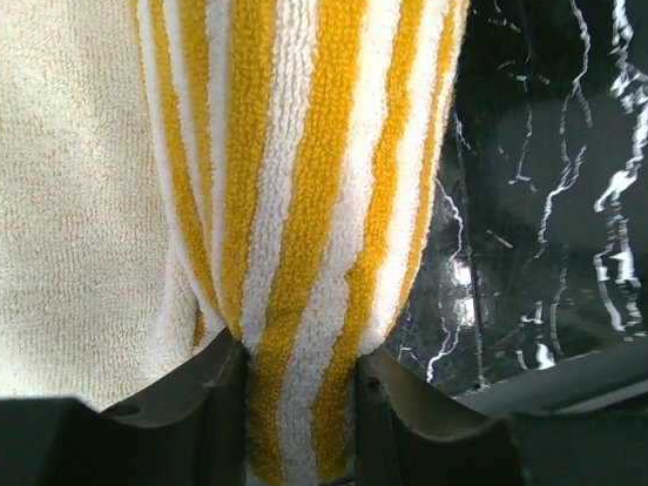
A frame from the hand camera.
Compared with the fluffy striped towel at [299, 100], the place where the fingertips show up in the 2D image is lower.
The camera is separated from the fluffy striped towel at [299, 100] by 8.9 cm.
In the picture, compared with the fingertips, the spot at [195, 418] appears lower.
